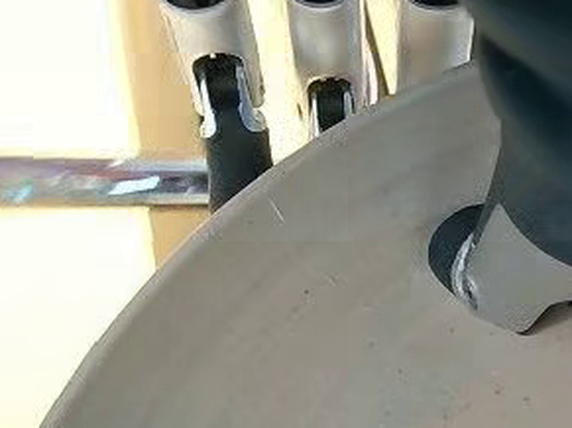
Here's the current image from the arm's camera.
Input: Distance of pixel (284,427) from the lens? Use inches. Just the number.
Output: 4.0
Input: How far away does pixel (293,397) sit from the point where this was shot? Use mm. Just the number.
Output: 102
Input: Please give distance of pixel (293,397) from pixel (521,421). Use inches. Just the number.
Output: 1.5
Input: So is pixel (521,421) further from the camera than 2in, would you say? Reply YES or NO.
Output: YES.
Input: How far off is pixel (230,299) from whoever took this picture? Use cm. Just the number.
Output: 10.1
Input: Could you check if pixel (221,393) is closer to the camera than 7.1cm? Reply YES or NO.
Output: NO.
